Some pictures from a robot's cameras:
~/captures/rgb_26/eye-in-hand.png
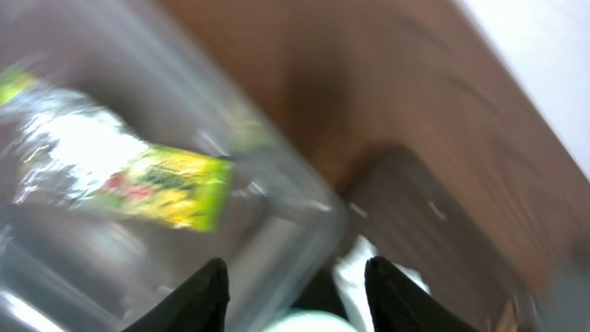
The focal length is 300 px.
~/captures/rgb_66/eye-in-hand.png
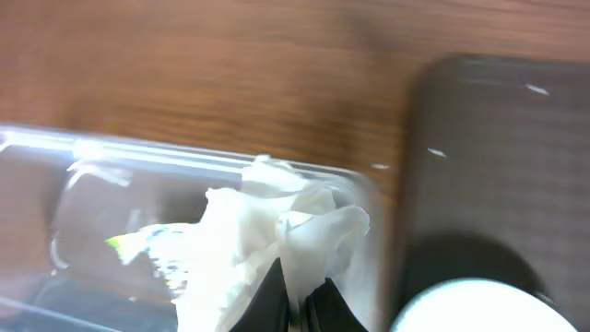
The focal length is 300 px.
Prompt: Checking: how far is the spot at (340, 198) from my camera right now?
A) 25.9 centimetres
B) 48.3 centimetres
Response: A

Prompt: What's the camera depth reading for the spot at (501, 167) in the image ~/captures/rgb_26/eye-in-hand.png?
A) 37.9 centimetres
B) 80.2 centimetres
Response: A

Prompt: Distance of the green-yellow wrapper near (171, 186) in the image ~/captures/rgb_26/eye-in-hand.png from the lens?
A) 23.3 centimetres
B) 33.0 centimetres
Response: A

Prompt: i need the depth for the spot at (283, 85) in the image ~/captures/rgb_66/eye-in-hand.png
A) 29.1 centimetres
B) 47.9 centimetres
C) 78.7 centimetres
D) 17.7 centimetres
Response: A

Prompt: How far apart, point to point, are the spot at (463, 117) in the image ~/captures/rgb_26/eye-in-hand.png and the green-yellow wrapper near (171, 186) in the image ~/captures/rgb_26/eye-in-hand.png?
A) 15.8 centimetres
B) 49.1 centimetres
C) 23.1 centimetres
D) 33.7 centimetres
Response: D

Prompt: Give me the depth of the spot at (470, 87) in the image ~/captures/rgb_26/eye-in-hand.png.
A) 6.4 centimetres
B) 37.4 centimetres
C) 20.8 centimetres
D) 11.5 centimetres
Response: B

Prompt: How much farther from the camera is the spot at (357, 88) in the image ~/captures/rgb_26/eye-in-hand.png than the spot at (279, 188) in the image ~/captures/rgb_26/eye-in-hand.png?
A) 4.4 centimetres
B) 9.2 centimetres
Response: A

